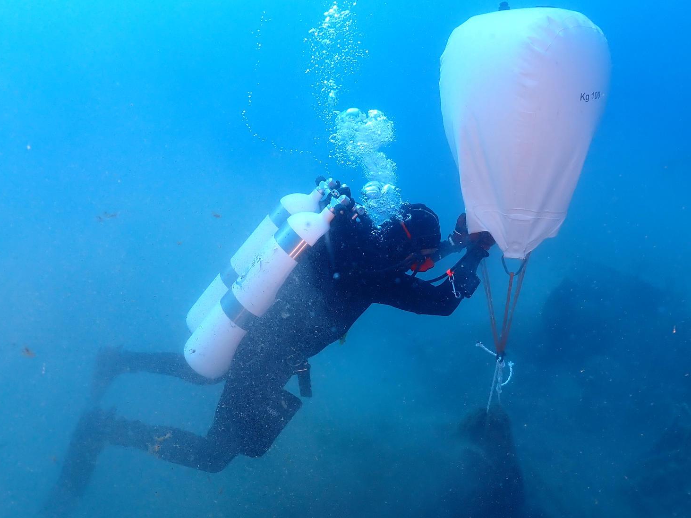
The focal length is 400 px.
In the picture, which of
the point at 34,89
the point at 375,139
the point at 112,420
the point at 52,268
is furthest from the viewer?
the point at 34,89

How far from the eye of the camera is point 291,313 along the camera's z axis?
11.7ft

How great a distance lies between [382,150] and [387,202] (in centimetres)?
1129

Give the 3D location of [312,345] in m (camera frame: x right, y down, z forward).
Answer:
(-0.29, 0.78, 3.66)

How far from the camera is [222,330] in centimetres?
382

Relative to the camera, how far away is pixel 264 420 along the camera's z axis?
4.06 metres

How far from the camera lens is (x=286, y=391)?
411 centimetres

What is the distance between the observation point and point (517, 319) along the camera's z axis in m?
9.36

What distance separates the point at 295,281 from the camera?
3.49 metres

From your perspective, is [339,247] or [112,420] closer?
[339,247]

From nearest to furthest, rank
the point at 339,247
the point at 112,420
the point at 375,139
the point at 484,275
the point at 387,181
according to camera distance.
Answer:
1. the point at 339,247
2. the point at 484,275
3. the point at 112,420
4. the point at 387,181
5. the point at 375,139

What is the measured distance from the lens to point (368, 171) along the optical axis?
317 inches

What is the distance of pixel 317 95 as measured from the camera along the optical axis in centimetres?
1671

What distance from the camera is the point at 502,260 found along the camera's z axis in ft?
11.7

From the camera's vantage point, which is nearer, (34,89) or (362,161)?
(362,161)

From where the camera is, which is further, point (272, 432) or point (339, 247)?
point (272, 432)

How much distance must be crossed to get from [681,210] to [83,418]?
46.5ft

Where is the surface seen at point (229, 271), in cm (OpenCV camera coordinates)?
(-128, 14, 457)

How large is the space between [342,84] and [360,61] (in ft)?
4.02

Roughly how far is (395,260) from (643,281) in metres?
8.48

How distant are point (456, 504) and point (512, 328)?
4.85 meters

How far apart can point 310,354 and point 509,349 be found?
6.33m

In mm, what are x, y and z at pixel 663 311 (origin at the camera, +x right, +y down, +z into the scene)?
(7046, 1169, 8429)
